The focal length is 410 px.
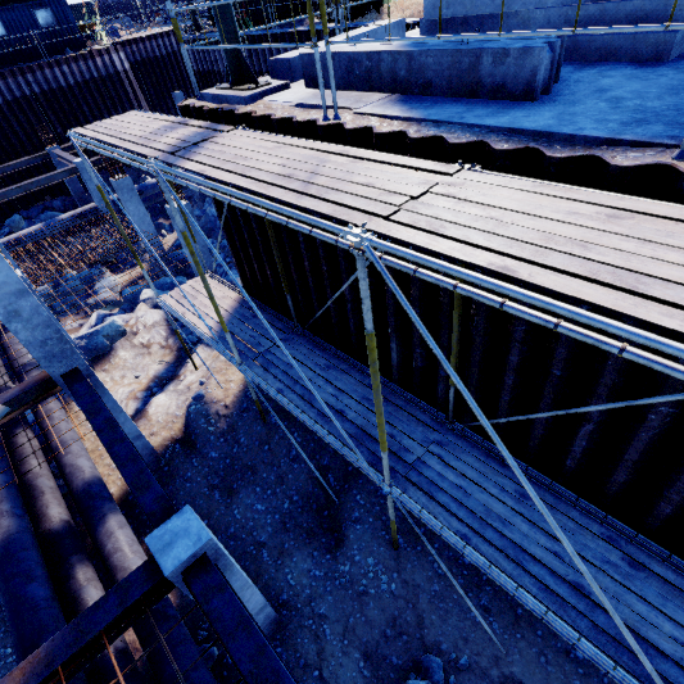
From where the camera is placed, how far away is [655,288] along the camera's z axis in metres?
2.28

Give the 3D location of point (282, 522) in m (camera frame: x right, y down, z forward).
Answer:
(-1.25, 3.83, 8.52)

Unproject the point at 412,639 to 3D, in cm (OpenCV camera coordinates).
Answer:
(114, 483, 648)

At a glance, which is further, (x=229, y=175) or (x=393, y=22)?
(x=393, y=22)

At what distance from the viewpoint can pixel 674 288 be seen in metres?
2.26

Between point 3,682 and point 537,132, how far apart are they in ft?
24.9

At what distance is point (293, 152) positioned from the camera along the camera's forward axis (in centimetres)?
507

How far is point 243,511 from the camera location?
875cm

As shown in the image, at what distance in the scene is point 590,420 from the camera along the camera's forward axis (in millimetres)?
4666

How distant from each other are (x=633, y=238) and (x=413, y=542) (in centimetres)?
645

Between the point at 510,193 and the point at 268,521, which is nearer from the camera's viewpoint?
the point at 510,193

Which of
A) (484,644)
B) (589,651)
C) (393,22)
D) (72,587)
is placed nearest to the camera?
(589,651)

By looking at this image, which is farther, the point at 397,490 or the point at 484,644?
the point at 484,644

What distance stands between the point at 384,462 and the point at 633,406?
2.92 meters

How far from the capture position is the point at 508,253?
275 cm

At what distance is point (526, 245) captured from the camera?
9.16ft

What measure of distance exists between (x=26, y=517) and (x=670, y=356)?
10825mm

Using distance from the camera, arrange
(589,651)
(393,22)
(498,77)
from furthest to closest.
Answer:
1. (393,22)
2. (498,77)
3. (589,651)

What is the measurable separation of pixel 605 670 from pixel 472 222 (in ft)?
15.7

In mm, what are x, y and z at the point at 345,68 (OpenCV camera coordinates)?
(54, -4077, 6315)

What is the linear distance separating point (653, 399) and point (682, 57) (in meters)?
4.42

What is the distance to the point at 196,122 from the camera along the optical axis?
702 cm

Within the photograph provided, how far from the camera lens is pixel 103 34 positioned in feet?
100
